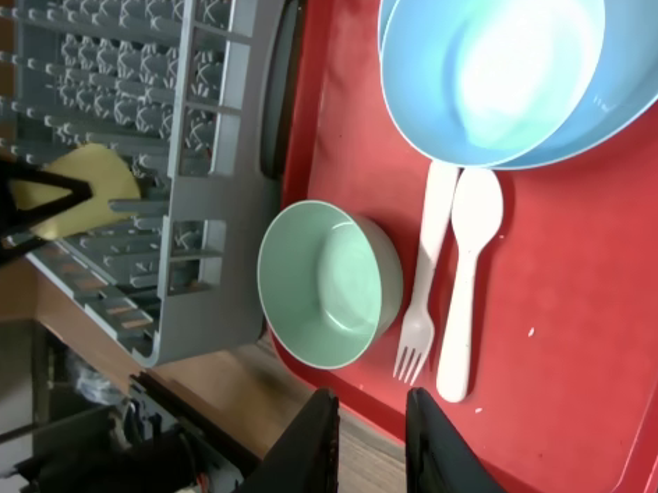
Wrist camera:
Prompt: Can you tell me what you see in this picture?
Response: I see a tray holding bowls, a cup-like container, a fork and a spoon, next to a grey dish rack on a wooden surface, with dark gripper fingers at the edge.

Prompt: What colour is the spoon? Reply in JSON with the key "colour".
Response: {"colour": "white"}

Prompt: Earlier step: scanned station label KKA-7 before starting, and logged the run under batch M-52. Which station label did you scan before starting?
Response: KKA-7

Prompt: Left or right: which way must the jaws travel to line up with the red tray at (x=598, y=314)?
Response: Right

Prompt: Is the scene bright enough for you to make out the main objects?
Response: Yes, it's well lit.

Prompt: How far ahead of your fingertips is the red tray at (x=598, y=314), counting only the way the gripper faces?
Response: 14.1 cm

